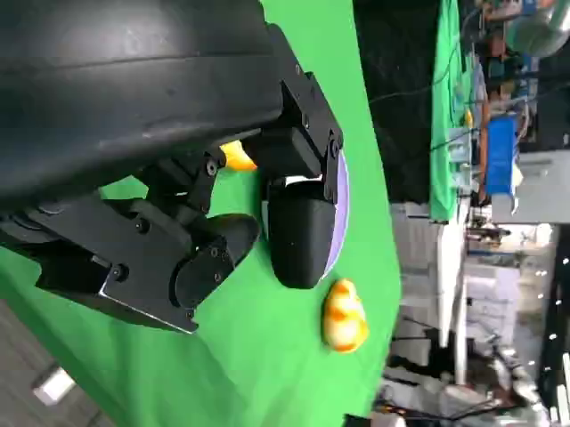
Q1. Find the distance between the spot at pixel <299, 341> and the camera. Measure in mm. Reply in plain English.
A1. Seen from the camera, the spot at pixel <299, 341> lies at a depth of 444 millimetres.

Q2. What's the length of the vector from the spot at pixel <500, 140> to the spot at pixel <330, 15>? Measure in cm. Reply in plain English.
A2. As the crow flies, the spot at pixel <500, 140> to the spot at pixel <330, 15> is 94.3 centimetres.

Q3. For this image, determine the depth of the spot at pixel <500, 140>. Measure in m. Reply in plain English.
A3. The distance from the camera to the spot at pixel <500, 140> is 1.180 metres.

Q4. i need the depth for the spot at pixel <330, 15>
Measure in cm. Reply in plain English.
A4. Measured from the camera, the spot at pixel <330, 15> is 50.2 centimetres away.

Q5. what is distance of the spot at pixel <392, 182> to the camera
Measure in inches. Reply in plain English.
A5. Seen from the camera, the spot at pixel <392, 182> lies at a depth of 45.8 inches.

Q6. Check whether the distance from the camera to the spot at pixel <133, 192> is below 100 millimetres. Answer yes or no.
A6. No.

